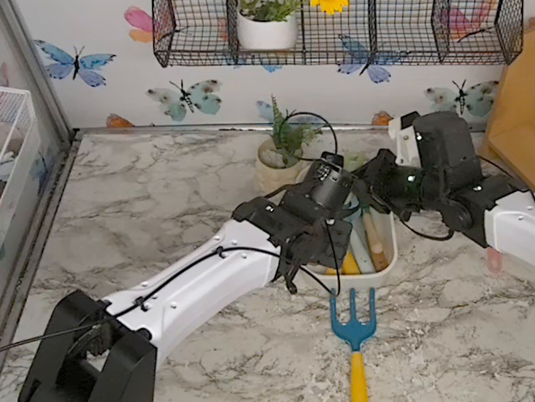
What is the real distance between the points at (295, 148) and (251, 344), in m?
0.359
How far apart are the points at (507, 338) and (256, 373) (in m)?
0.393
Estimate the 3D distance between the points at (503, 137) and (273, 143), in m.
0.420
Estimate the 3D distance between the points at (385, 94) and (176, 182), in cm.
44.0
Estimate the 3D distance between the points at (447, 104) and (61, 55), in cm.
74.3
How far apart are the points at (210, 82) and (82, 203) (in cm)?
33.1
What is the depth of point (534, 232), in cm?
62.3
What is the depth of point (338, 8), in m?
0.835
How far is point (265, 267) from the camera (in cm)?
60.2
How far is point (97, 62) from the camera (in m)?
1.147
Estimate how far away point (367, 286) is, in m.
0.986
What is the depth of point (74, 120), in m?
1.248
